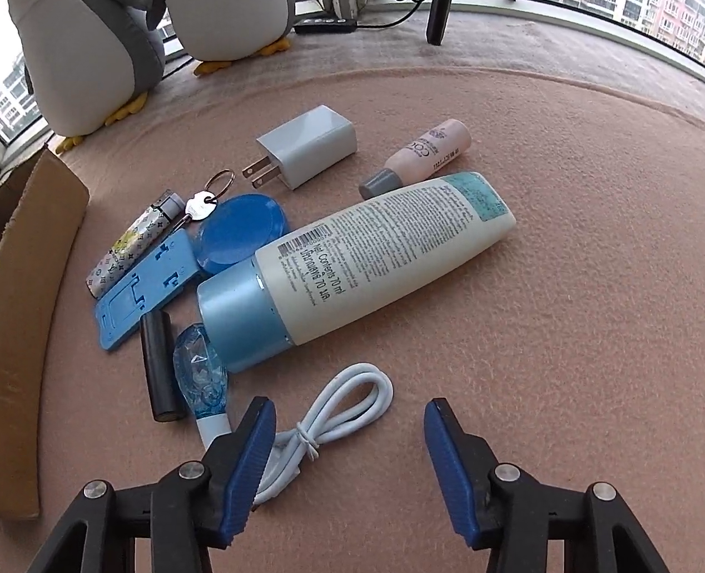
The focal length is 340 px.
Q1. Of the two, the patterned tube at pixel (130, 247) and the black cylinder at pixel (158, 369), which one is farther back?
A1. the patterned tube

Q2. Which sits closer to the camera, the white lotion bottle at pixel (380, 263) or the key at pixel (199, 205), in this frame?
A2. the white lotion bottle

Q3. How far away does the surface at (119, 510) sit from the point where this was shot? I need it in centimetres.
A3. ~5.7 centimetres

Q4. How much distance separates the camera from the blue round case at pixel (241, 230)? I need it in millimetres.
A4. ~162 millimetres

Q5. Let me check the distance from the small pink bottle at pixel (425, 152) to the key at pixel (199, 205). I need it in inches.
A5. ~5.2 inches

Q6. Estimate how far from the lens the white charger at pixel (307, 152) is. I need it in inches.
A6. ~6.7 inches

